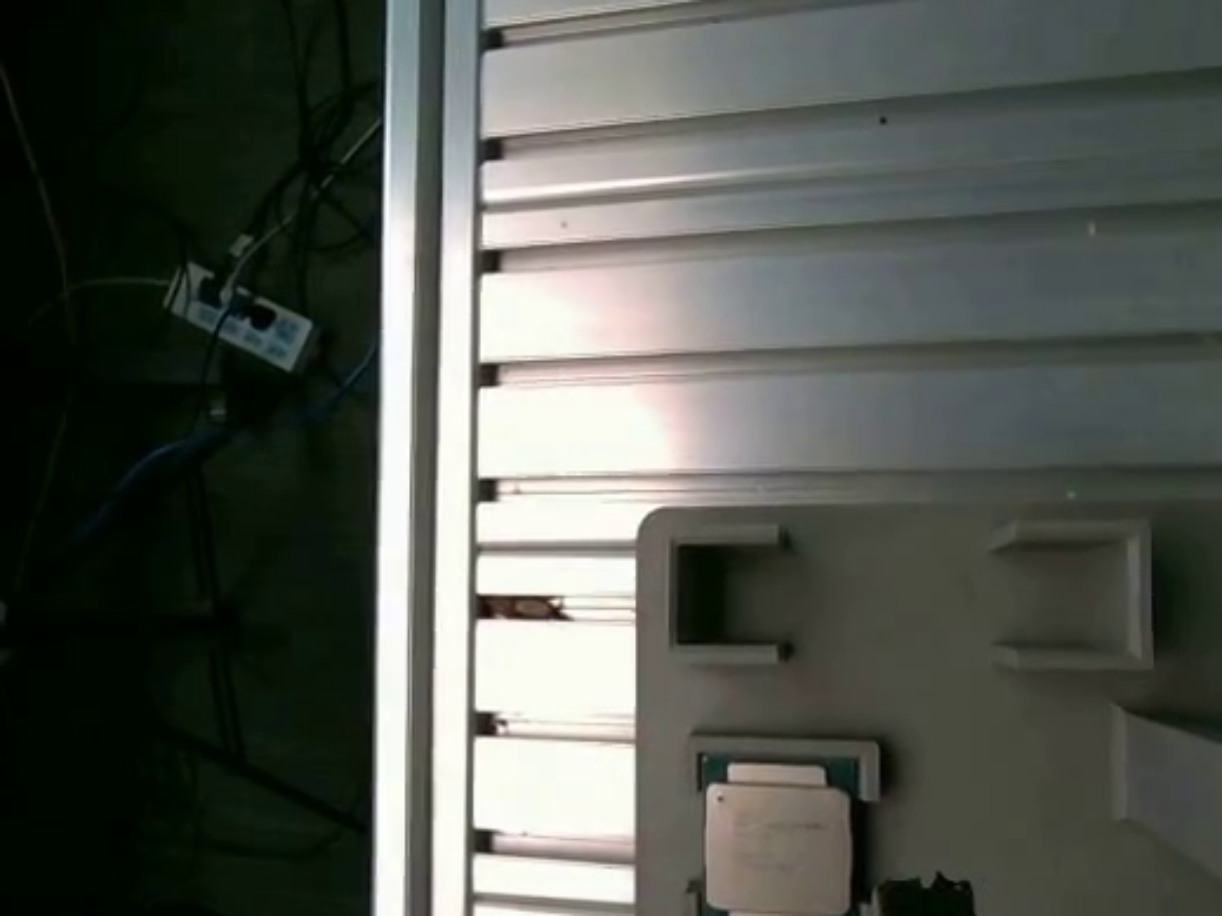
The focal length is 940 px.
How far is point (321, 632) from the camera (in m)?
1.13
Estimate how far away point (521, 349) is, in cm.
30.9
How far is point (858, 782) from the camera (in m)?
0.27
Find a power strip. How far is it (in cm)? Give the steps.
Location: (283, 342)
Edge pixels: (228, 345), (253, 295)
Apparent span = sqrt((253 - 228)**2 + (345 - 295)**2) = 56 px
Physical span ~ 7.2 cm
Depth = focal length * physical span / apparent span = 940 * 7.2 / 56 = 120.9 cm
